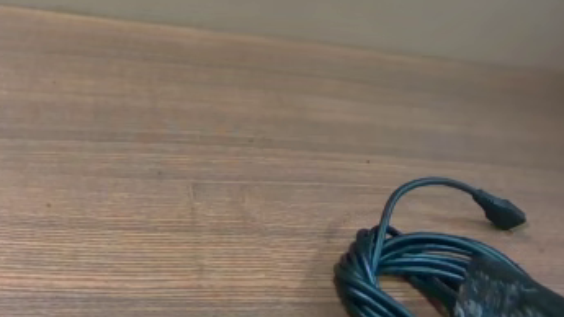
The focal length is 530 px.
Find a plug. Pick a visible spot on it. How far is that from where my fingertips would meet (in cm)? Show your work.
Where the fingertips would meet: at (208, 277), depth ≈ 9.5 cm
Plug: at (501, 209), depth ≈ 39.9 cm
Ahead = object depth − fingertip depth = 39.9 − 9.5 = 30.4 cm
Right of the fingertips ≈ 21.9 cm
Down from the fingertips ≈ 5.7 cm
Straight-line distance = √(ahead² + right² + down²) = √(30.4² + 21.9² + 5.7²) = 37.9 cm
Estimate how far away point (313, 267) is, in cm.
34.1
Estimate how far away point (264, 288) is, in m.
0.318
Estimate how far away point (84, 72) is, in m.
0.497
